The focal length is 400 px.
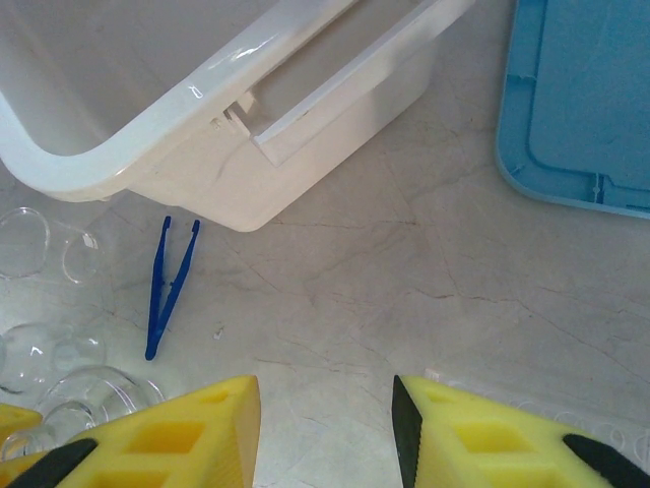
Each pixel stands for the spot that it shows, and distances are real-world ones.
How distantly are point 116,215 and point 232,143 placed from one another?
20.3cm

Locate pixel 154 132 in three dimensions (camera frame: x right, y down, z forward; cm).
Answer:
(-5.3, -3.6, 12.7)

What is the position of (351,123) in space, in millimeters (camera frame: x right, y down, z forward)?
(19, -73, 240)

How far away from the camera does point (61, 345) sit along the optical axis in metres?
0.306

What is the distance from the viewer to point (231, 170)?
19.0cm

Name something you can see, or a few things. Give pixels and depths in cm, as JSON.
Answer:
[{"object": "bin", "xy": [203, 93], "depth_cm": 12.7}]

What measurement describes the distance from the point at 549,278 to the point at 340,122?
0.167 meters

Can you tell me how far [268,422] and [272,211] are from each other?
0.143m

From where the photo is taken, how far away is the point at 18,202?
1.128 ft

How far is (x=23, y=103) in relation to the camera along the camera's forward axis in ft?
0.467

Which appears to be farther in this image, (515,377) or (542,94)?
(542,94)

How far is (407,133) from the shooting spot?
11.59 inches

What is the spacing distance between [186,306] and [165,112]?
7.69 inches

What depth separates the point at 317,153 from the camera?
0.242 meters

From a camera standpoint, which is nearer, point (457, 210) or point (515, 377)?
point (515, 377)

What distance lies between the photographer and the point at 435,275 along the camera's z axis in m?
0.269

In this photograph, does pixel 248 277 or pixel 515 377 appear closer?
pixel 515 377

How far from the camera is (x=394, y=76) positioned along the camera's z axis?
227 millimetres
